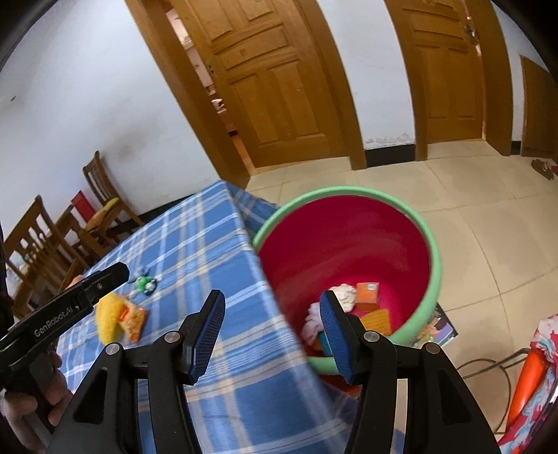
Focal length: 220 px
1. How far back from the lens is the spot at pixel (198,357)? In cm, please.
7.1 cm
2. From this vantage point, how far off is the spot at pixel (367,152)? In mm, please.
1161 mm
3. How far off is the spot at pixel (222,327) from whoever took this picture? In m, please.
0.198 m
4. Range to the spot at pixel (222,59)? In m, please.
1.092 m
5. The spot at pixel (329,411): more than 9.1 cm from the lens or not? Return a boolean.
True
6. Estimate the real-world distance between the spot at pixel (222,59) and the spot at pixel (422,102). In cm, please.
133.1 cm
